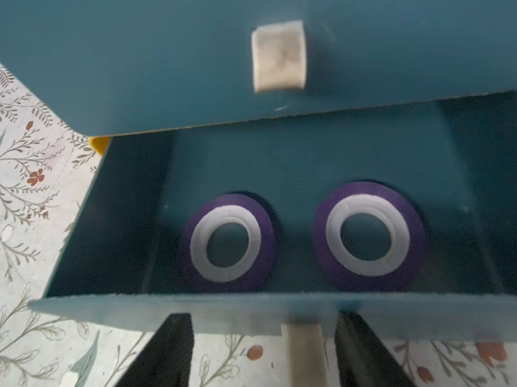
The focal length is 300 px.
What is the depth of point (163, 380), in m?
0.077
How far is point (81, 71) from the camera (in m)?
0.102
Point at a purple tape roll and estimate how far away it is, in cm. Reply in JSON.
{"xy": [360, 197], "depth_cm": 16.7}
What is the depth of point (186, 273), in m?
0.168
